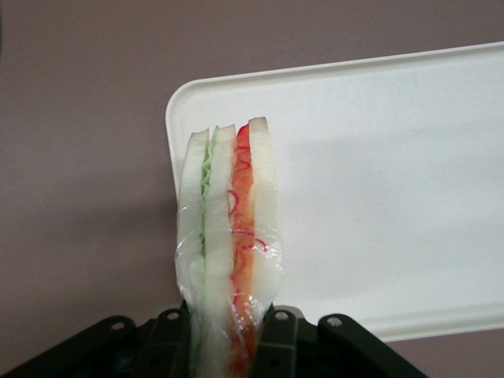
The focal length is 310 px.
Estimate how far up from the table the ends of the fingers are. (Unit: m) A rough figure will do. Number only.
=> 0.13
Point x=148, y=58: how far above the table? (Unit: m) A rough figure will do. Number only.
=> 0.00
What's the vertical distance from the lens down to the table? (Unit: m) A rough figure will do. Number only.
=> 0.29
